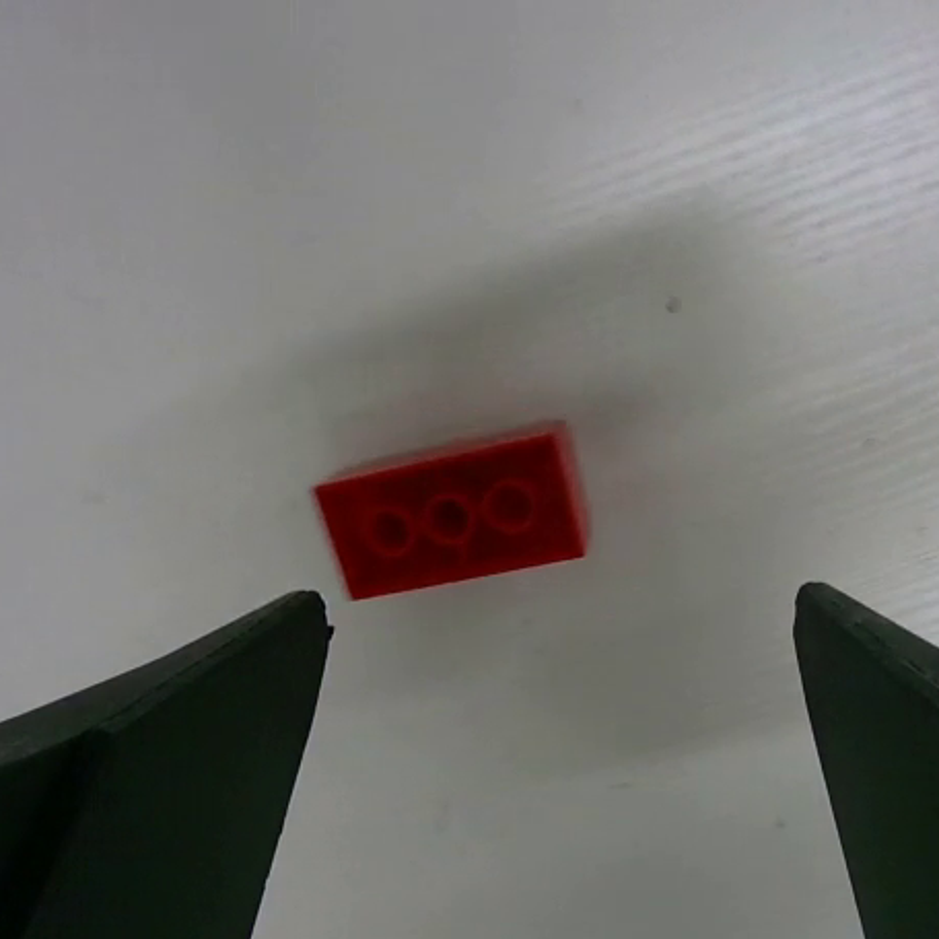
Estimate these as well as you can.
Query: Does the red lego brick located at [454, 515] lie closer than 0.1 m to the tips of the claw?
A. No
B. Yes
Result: B.
